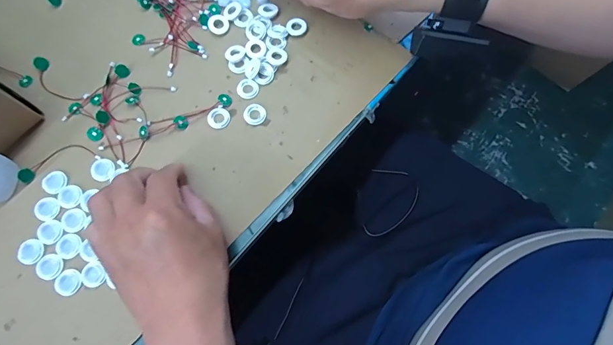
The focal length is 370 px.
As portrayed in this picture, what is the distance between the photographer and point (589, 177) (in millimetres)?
1101

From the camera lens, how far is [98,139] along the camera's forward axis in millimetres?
375

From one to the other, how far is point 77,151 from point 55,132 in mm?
35

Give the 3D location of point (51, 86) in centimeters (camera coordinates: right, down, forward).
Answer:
(-27.9, -9.4, 39.3)

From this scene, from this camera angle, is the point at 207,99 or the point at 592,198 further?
the point at 592,198

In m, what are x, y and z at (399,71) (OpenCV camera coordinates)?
(0.102, -0.111, 0.400)

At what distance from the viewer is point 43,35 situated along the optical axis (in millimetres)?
409

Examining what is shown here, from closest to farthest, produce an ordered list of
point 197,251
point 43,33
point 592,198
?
point 197,251 < point 43,33 < point 592,198

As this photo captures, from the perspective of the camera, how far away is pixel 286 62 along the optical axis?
0.40 meters

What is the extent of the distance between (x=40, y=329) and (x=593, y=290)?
1.577ft

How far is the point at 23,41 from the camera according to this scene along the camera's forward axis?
405 mm

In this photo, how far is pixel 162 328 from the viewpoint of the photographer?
0.27m

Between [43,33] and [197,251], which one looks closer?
[197,251]

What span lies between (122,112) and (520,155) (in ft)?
3.70

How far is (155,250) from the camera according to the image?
0.892 ft

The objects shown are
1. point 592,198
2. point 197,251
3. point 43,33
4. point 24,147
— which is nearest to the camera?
point 197,251

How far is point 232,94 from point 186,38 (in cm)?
8.8

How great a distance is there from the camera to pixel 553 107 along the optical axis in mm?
1167

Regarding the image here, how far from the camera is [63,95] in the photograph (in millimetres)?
390

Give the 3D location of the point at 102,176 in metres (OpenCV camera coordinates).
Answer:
(-0.204, 0.003, 0.362)

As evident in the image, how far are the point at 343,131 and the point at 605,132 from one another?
3.844 ft

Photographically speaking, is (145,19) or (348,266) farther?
(348,266)

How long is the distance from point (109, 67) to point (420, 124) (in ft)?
3.07
